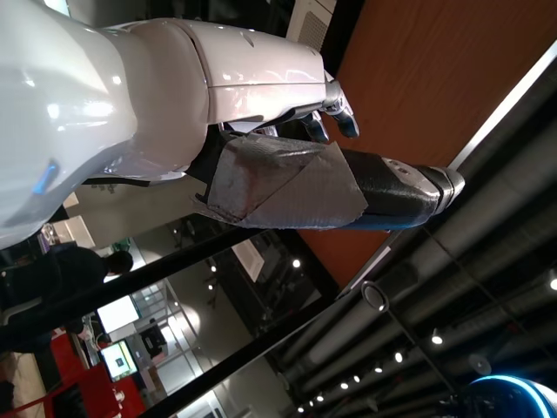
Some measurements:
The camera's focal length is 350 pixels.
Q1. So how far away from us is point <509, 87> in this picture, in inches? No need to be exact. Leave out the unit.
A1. 16

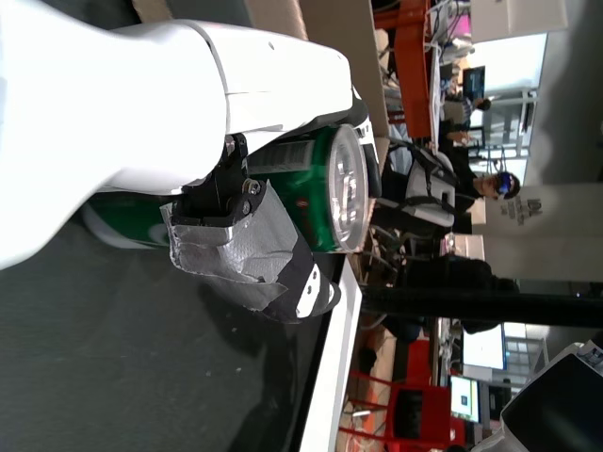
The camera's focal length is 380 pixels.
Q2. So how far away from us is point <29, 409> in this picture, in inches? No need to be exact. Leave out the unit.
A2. 6

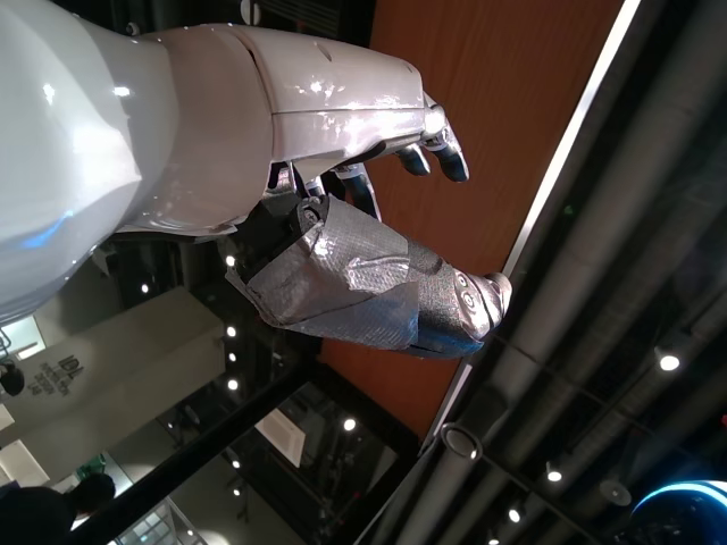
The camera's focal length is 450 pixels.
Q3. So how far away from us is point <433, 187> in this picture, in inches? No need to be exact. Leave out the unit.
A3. 22

